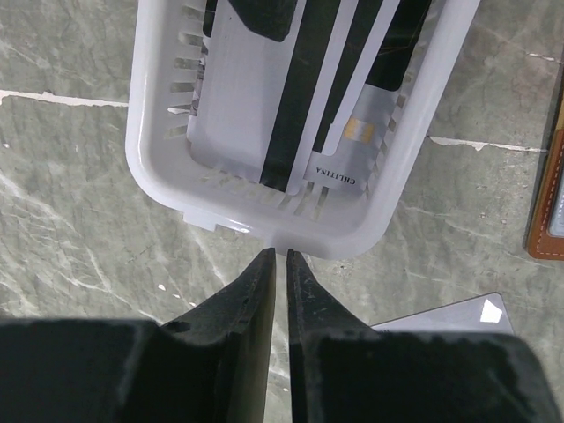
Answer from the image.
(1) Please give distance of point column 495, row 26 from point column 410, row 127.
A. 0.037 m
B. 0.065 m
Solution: B
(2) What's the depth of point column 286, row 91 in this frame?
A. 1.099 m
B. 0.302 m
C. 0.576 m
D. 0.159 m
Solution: D
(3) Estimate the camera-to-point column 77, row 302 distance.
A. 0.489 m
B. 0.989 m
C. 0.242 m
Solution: C
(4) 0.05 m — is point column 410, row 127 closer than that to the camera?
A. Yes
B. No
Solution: B
